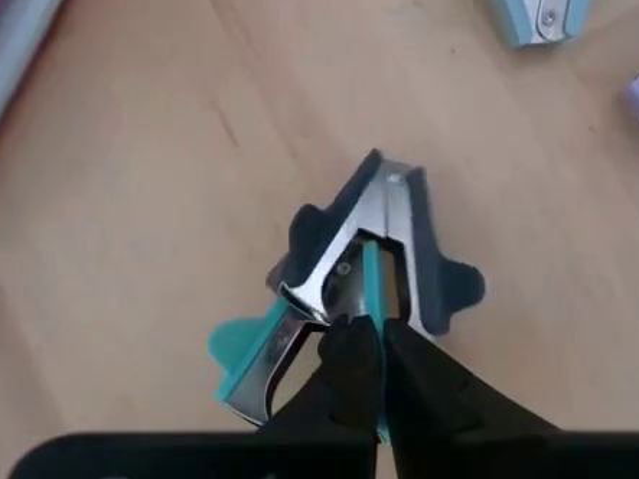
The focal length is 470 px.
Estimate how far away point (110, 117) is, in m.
0.16
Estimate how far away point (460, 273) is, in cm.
13.9
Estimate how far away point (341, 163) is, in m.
0.15
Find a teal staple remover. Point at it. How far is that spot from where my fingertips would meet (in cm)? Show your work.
Where the fingertips would meet: pixel (381, 343), depth: about 11.0 cm
Teal staple remover: pixel (541, 19), depth: about 13.7 cm
Forward = object depth - fingertip depth = 13.7 - 11.0 = 2.7 cm
Right of the fingertips: about 5.0 cm
Down from the fingertips: about -9.1 cm
Total distance = sqrt(forward^2 + right^2 + down^2) = sqrt(2.7^2 + 5.0^2 + (-9.1)^2) = 10.7 cm
